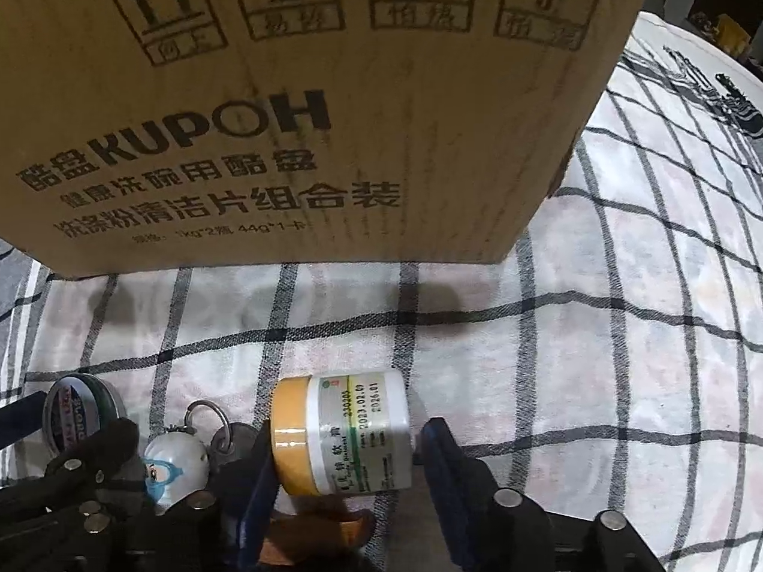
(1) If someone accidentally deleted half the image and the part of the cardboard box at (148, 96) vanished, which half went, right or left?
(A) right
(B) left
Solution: B
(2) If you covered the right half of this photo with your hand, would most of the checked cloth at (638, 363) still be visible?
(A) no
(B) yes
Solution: A
